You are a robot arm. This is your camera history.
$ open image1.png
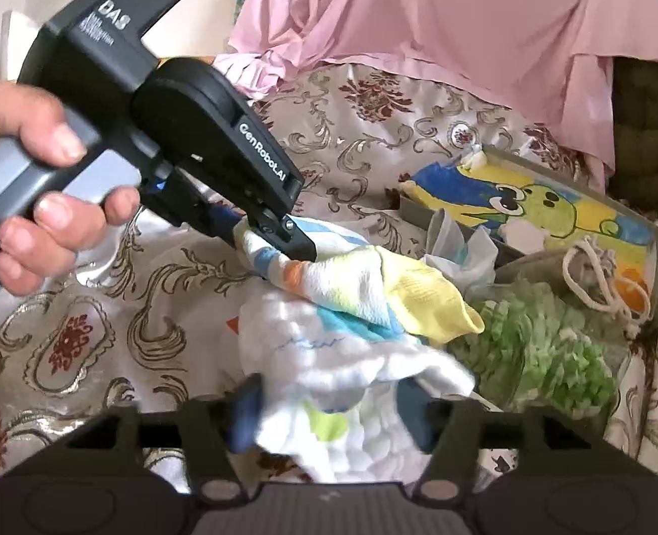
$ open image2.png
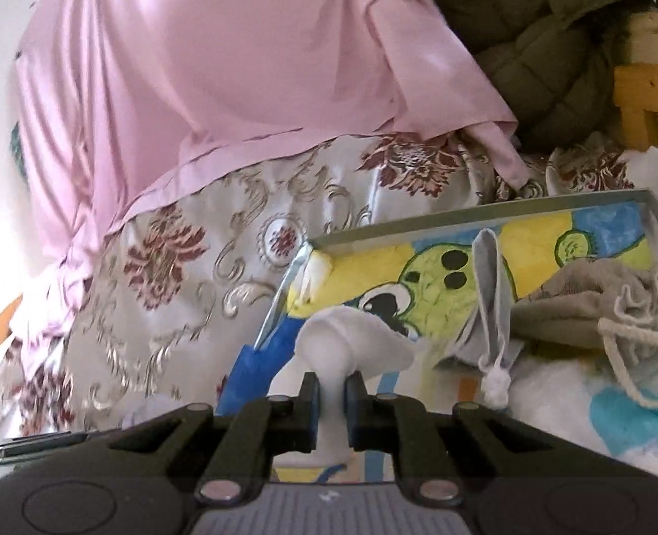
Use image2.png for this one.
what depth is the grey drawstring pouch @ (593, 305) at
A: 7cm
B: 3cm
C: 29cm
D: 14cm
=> D
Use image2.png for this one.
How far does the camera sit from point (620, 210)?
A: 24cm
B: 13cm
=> A
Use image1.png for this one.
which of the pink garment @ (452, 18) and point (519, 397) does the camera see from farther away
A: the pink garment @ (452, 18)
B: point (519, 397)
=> A
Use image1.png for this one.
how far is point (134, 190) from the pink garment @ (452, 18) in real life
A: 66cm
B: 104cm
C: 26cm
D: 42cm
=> B
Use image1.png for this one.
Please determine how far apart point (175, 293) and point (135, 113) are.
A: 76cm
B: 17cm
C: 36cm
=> B
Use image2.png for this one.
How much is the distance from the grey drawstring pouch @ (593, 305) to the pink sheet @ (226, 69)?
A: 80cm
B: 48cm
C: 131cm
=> A
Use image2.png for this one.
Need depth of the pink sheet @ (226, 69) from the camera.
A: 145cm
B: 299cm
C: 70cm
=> C
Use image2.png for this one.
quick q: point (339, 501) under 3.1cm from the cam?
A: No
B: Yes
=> A
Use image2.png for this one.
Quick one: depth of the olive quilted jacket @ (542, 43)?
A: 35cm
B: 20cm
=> A
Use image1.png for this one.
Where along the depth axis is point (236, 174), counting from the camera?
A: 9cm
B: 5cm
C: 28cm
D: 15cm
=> D
